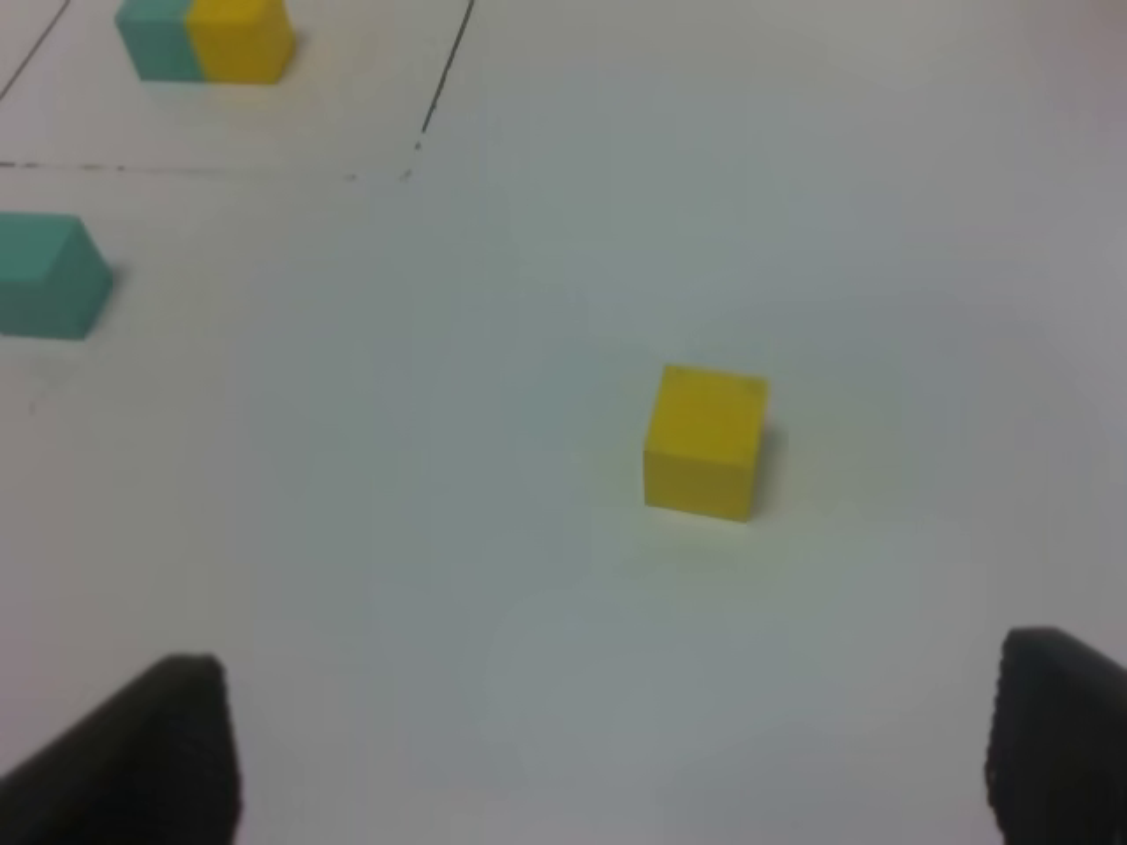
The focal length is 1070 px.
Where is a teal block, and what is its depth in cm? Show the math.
Pixel: (51, 275)
Opposite edges: (57, 215), (57, 338)
Span in pixels = 338 − 215 = 123 px
Physical span ≈ 5.4 cm
Distance = focal length × physical span ÷ span in pixels = 1070 × 5.4 ÷ 123 = 47.0 cm
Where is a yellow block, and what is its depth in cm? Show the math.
Pixel: (705, 442)
Opposite edges: (692, 512), (714, 371)
Span in pixels = √((714 − 692)² + (512 − 371)²) = 143 px
Physical span ≈ 5.4 cm
Distance = focal length × physical span ÷ span in pixels = 1070 × 5.4 ÷ 143 = 40.4 cm
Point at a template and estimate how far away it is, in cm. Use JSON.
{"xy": [205, 39], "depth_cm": 57.9}
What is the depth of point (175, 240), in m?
0.52
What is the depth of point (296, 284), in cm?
49.9
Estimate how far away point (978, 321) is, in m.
0.47
